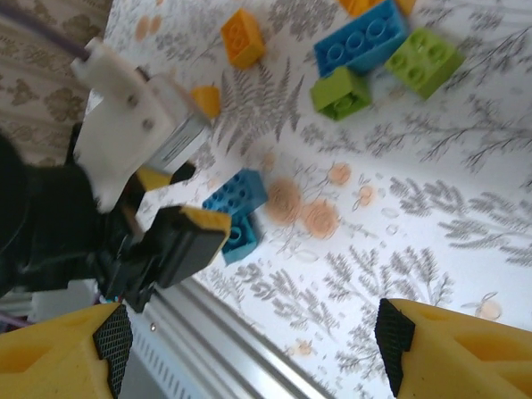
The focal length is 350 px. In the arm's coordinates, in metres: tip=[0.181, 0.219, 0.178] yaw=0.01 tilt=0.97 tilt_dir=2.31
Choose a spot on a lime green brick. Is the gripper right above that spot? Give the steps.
Lime green brick: pixel (426, 60)
Spot straight below the gripper: (441, 285)
Offset right in the picture ~ 0.016 m, after correcting for the viewing angle (in raw pixels, the point is left of the landing spot)
Offset up in the picture ~ 0.135 m
Picture right, in the arm's axes = (cos(yaw), sin(yaw)) = (cos(0.01), sin(0.01)) = (1.000, 0.010)
Picture up, in the arm's axes = (-sin(yaw), cos(yaw)) = (-0.010, 1.000)
Move = offset right * picture right + offset up * picture up = 0.016 * (1.000, 0.010) + 0.135 * (-0.010, 1.000) = (0.015, 0.135) m
New position = tip + move = (0.181, 0.219) + (0.015, 0.135) = (0.196, 0.354) m
Distance to move = sqrt(0.015**2 + 0.135**2) = 0.136 m
Lined up (within 0.02 m)? 0.136 >= 0.02, so no
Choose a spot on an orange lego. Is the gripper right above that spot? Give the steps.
Orange lego: pixel (243, 41)
Spot straight below the gripper: (441, 285)
Offset right in the picture ~ -0.136 m
Offset up in the picture ~ 0.220 m
Picture right, in the arm's axes = (cos(yaw), sin(yaw)) = (cos(0.01), sin(0.01)) = (1.000, 0.010)
Picture up, in the arm's axes = (-sin(yaw), cos(yaw)) = (-0.010, 1.000)
Move = offset right * picture right + offset up * picture up = -0.136 * (1.000, 0.010) + 0.220 * (-0.010, 1.000) = (-0.138, 0.219) m
New position = tip + move = (0.181, 0.219) + (-0.138, 0.219) = (0.043, 0.438) m
Distance to move = sqrt((-0.138)**2 + 0.219**2) = 0.259 m
Lined up (within 0.02 m)? 0.259 >= 0.02, so no
